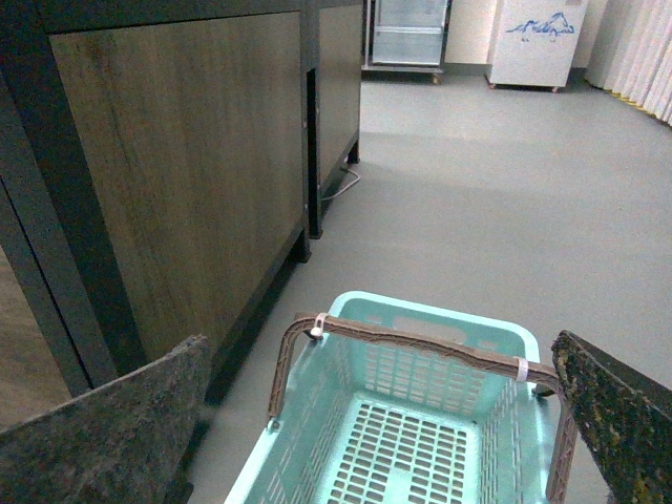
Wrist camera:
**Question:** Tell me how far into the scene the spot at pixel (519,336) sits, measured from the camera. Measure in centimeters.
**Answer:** 56.3 centimeters

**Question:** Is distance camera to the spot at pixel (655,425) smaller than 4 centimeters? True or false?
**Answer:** false

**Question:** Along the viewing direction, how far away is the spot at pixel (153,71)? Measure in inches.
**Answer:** 15.8 inches

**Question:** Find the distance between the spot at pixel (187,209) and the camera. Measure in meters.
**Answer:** 0.491 meters

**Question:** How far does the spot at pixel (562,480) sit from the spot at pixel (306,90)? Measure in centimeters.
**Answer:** 85.0 centimeters

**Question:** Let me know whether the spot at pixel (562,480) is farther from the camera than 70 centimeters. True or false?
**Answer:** false

